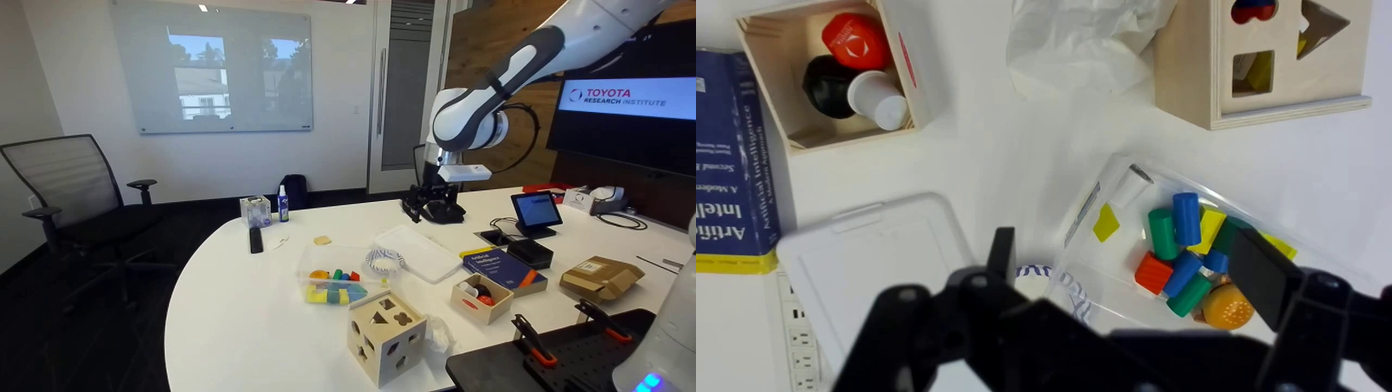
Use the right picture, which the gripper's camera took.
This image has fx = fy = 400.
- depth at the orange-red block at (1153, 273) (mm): 512
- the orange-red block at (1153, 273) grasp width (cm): 4.1
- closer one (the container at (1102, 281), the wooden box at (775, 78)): wooden box
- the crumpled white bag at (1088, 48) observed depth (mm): 388
